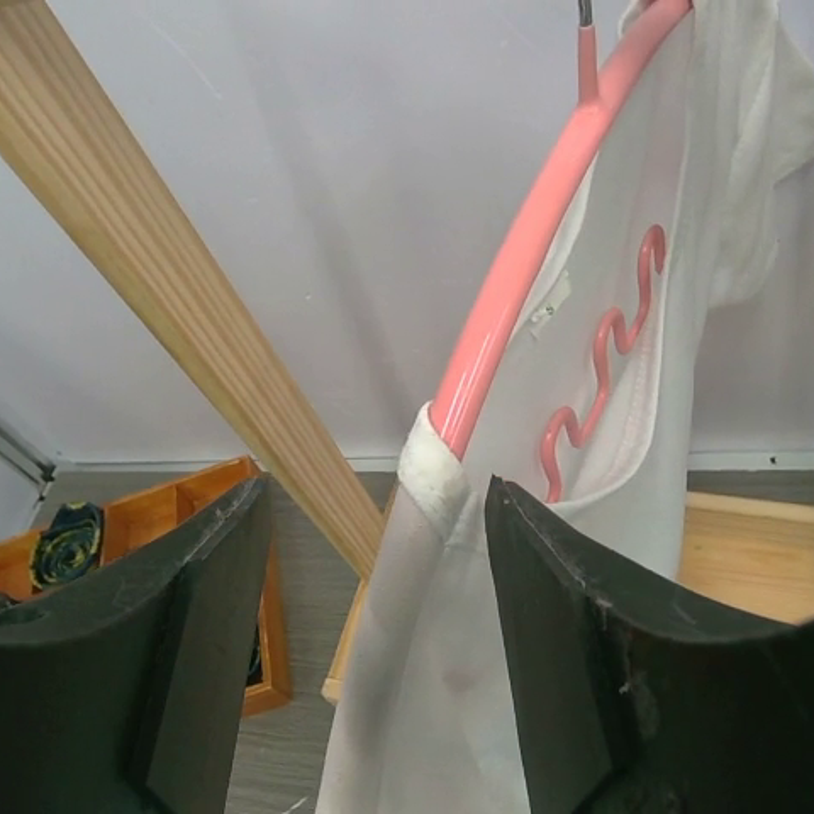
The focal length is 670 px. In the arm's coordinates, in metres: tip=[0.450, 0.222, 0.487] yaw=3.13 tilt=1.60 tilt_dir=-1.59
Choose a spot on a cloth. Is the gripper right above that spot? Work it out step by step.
Cloth: pixel (657, 168)
Going straight down, the gripper lands at: (395, 531)
Gap right in the picture ≈ 0.096 m
Gap up in the picture ≈ 0.135 m
Picture right, in the arm's axes = (cos(yaw), sin(yaw)) = (cos(3.13), sin(3.13)) = (-1.000, 0.012)
Picture up, in the arm's axes = (-sin(yaw), cos(yaw)) = (-0.012, -1.000)
Move = gap right * picture right + gap up * picture up = 0.096 * (-1.000, 0.012) + 0.135 * (-0.012, -1.000) = (-0.098, -0.134) m
New position = tip + move = (0.450, 0.222) + (-0.098, -0.134) = (0.352, 0.088) m
Distance to move = sqrt((-0.098)^2 + (-0.134)^2) = 0.166 m
Lined up (within 0.02 m)? 0.166 >= 0.02, so no
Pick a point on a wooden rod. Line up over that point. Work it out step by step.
Wooden rod: pixel (5, 60)
Going straight down, the gripper lands at: (395, 531)
Gap right in the picture ≈ -0.105 m
Gap up in the picture ≈ 0.140 m
Picture right, in the arm's axes = (cos(yaw), sin(yaw)) = (cos(3.13), sin(3.13)) = (-1.000, 0.012)
Picture up, in the arm's axes = (-sin(yaw), cos(yaw)) = (-0.012, -1.000)
Move = gap right * picture right + gap up * picture up = -0.105 * (-1.000, 0.012) + 0.140 * (-0.012, -1.000) = (0.103, -0.141) m
New position = tip + move = (0.450, 0.222) + (0.103, -0.141) = (0.553, 0.081) m
Distance to move = sqrt(0.103^2 + (-0.141)^2) = 0.175 m
Lined up before the move (within 0.02 m)? 0.175 >= 0.02, so no
